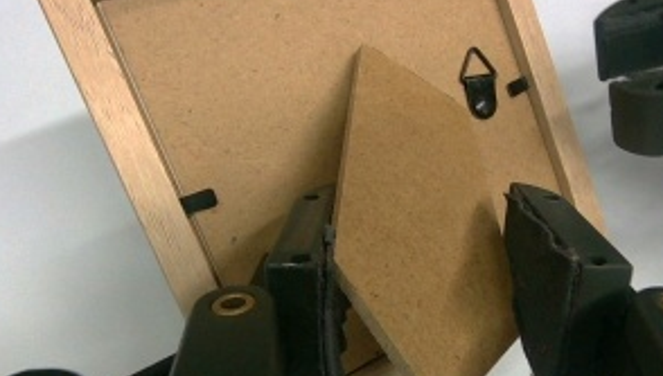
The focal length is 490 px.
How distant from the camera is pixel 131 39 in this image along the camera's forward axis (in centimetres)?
11.3

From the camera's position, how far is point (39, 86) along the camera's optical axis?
7.41 inches

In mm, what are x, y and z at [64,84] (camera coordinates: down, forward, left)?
(-38, 189, 97)

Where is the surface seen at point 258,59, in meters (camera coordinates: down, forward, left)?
(-0.031, 0.121, 0.017)

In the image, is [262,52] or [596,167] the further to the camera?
[596,167]

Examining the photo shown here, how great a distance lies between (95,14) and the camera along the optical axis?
0.106 meters

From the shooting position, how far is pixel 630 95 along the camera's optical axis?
0.116m

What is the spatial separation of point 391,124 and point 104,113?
0.058 meters

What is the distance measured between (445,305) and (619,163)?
150mm

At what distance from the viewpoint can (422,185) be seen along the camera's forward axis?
0.095 meters

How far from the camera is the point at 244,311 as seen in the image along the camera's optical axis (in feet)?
0.222

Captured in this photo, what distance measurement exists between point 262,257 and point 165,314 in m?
0.062

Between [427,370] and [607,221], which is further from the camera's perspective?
[607,221]

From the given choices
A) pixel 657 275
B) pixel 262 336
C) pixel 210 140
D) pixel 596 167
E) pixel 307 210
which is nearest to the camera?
pixel 262 336

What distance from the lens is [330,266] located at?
0.253 feet

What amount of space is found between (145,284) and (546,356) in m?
0.121

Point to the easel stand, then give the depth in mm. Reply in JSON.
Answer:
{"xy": [411, 253], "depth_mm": 85}

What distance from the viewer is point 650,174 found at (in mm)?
189
